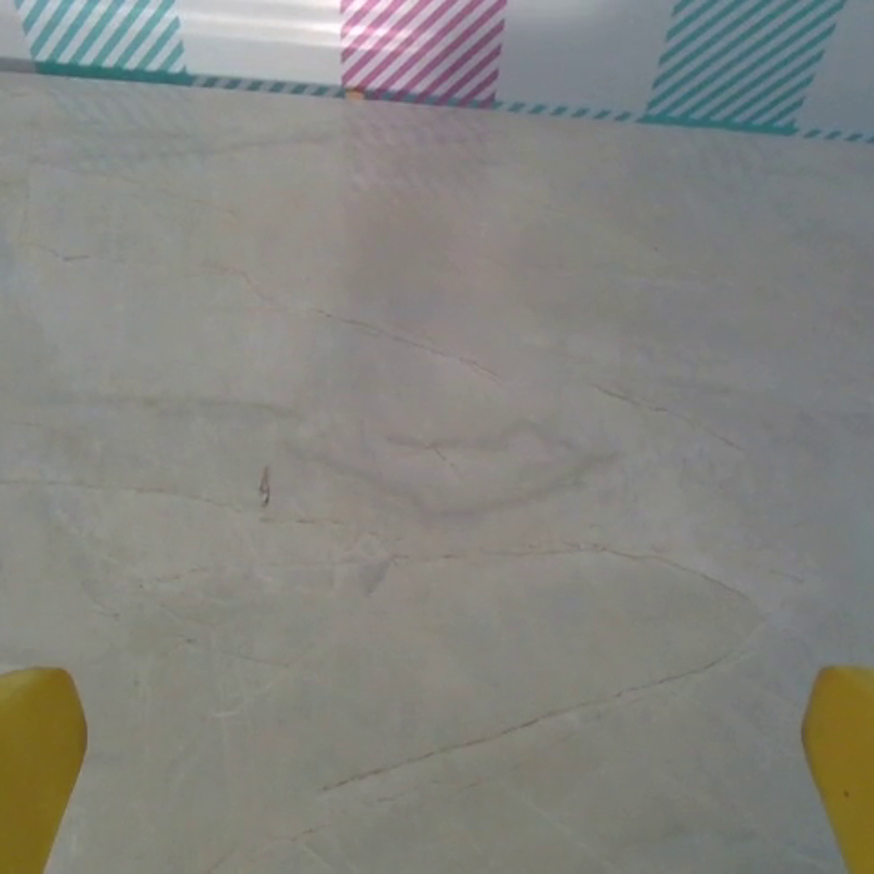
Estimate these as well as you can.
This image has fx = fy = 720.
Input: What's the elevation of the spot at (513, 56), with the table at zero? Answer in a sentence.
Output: The spot at (513, 56) is 1.5 cm above the table.
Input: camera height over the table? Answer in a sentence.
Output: The lens's height over the table is 16.4 cm.
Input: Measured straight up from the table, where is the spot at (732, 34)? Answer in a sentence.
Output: The spot at (732, 34) is 3.7 cm above the table.
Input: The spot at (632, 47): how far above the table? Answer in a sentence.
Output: The spot at (632, 47) is 2.6 cm above the table.
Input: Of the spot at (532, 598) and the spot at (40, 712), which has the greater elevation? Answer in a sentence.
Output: Of the spot at (532, 598) and the spot at (40, 712), the spot at (40, 712) is higher.
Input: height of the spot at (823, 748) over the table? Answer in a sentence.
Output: Measured up from the table, the spot at (823, 748) is at 7.4 cm.
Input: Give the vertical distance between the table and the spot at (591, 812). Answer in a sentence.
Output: Relative to the table, the height of the spot at (591, 812) is 0.0 cm.
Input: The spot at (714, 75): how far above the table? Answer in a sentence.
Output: Measured up from the table, the spot at (714, 75) is at 1.6 cm.
